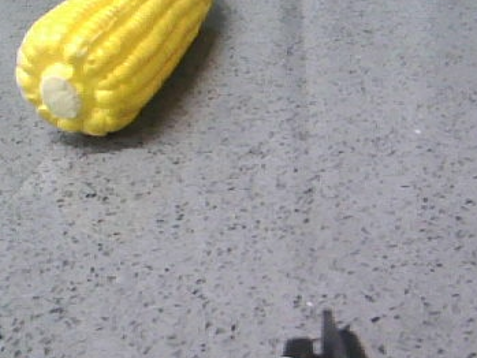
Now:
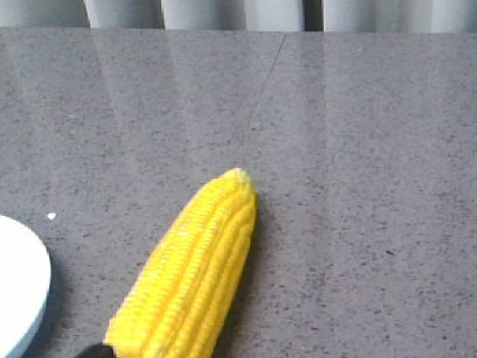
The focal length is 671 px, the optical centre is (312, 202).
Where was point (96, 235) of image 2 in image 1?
hidden
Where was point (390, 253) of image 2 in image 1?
[367, 31]
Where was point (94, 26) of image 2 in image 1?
out of view
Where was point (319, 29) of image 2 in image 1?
out of view
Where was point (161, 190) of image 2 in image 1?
out of view
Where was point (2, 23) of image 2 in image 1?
out of view
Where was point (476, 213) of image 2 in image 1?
[464, 1]
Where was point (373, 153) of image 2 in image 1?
out of view
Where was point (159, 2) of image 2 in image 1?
out of view
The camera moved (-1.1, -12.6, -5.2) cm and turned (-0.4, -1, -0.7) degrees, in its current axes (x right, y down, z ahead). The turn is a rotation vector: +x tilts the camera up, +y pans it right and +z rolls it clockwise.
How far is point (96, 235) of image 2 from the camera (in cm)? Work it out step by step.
Match in image 1: hidden, so can't triangulate
Depth ≈ 44.4 cm
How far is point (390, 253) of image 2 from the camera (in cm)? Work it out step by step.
Match in image 1: (367, 31)
Lens distortion: small
Corrected for the turn = (367, 31) rotated by (0.4, 1, 0.7) degrees = (381, 26)
Shift in y = 26 − 253 = -227 px
Pixels from centre = 26 − 202 = -176 px
Depth = (focal length × move down − pixels from centre × move ahead) ÷ shift = (671 × (-12.6) − (-176) × (-5.2)) ÷ (-227) = (-8454.6 − 915.2) ÷ (-227) = -9369.8 ÷ (-227) = 41.3 cm
